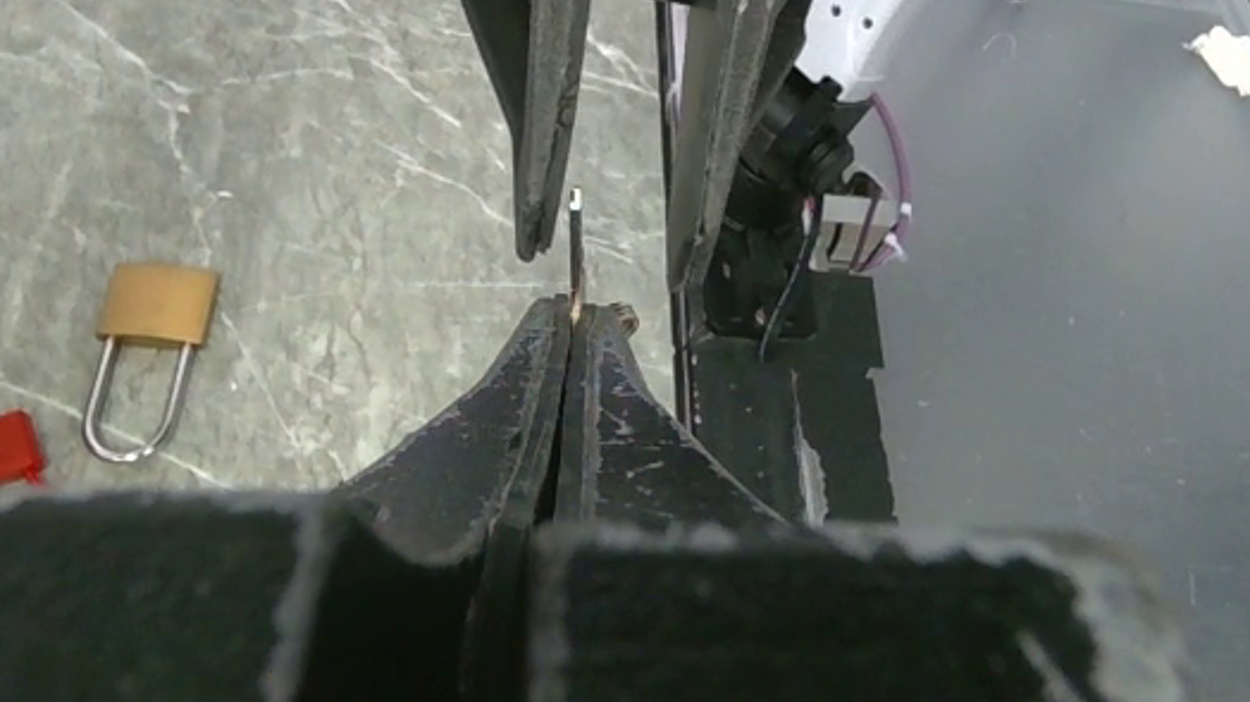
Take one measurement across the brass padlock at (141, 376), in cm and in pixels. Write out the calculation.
Actual span ~ 11.0 cm
Edge pixels: (122, 461), (167, 266)
Span in the image = sqrt((167 - 122)**2 + (461 - 266)**2) = 200 px
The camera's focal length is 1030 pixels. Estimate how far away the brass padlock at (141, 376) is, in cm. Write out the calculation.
Distance from the camera = focal length * actual span / span in the image = 1030 * 11.0 / 200 = 56.6 cm
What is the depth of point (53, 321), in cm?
57.4
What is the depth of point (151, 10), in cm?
70.8
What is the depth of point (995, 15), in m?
0.85
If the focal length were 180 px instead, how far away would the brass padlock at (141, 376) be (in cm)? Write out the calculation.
Distance from the camera = focal length * actual span / span in the image = 180 * 11.0 / 200 = 9.9 cm
